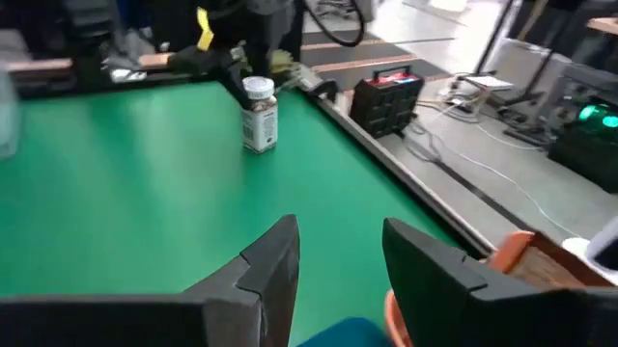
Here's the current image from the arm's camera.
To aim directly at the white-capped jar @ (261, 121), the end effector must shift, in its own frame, down.
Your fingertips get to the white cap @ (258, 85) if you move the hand 3.4 inches left, 0.8 inches up and 13.9 inches forward.
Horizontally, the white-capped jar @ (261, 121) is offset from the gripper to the left.
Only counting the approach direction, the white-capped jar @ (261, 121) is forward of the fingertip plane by 14.2 inches.
